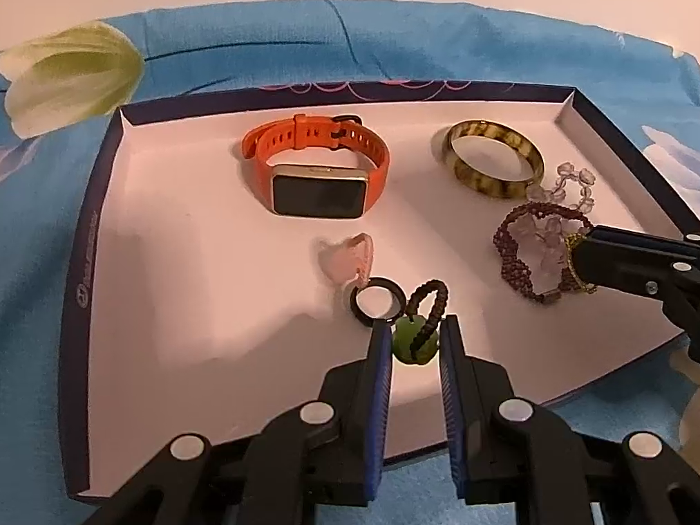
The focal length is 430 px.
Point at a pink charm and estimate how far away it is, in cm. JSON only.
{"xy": [349, 255], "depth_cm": 17.1}
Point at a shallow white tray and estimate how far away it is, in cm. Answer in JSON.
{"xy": [85, 259], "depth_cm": 12.4}
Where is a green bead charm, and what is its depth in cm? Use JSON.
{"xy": [414, 345], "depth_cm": 12.4}
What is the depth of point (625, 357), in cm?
17.0
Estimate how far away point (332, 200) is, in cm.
18.5
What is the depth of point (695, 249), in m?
0.141
